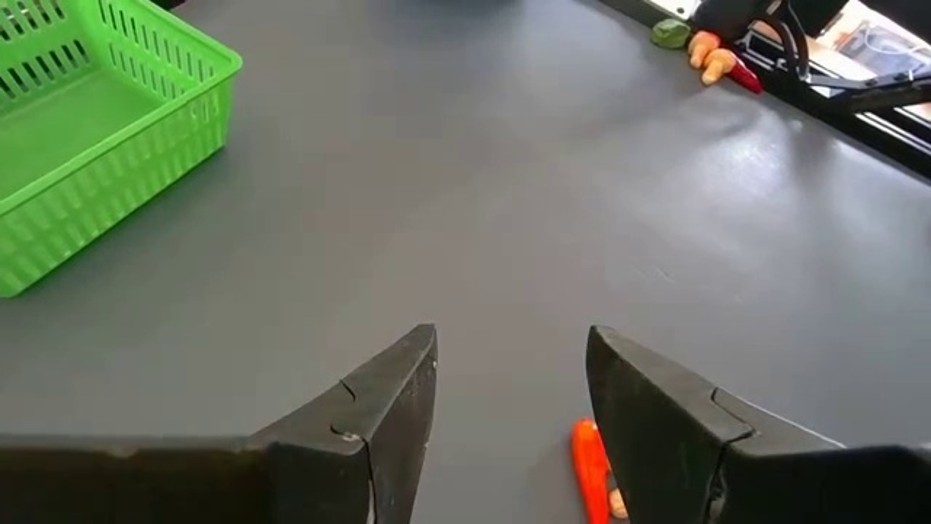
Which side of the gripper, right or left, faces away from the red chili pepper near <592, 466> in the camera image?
Left
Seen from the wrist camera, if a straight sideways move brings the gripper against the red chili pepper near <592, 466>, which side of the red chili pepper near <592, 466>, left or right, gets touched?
Left
